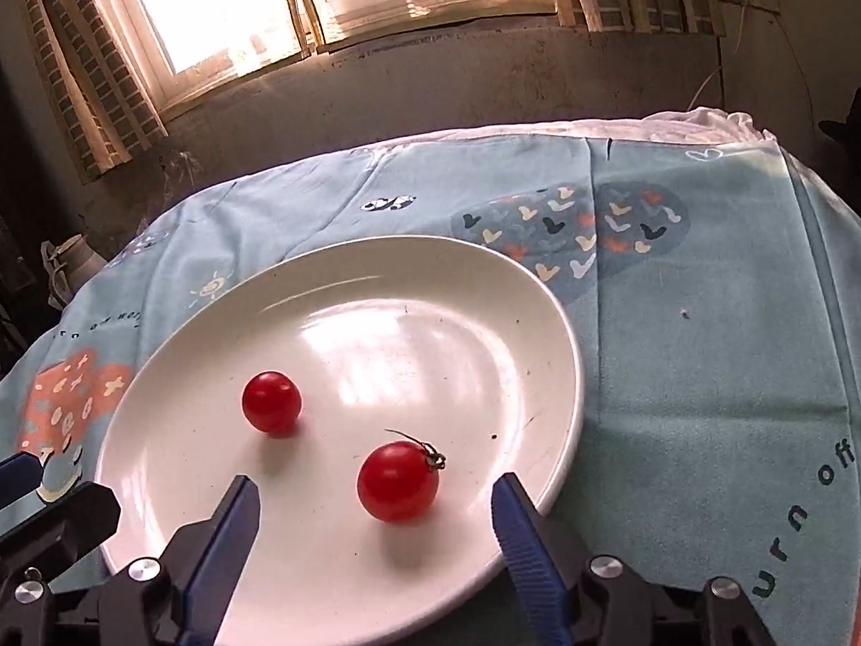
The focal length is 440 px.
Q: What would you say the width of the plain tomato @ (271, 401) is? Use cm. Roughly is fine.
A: Roughly 3 centimeters.
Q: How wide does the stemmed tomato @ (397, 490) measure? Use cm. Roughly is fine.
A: Roughly 3 centimeters.
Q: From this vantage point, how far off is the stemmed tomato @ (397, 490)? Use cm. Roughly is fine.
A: Roughly 15 centimeters.
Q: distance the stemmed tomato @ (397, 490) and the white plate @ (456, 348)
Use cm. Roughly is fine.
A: Roughly 10 centimeters.
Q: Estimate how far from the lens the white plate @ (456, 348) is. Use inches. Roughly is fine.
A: Roughly 9 inches.
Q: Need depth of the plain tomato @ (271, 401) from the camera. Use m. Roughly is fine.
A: Roughly 0.21 meters.
